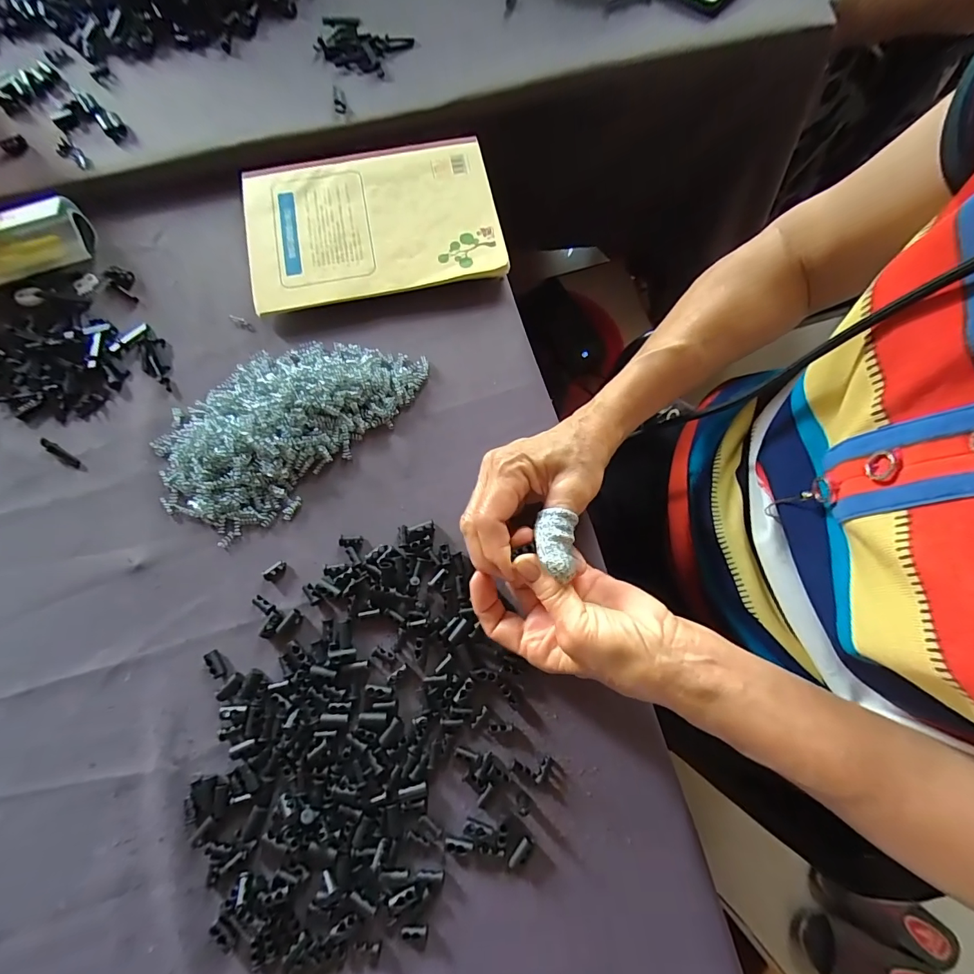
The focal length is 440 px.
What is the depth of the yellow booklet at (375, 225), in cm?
36.0
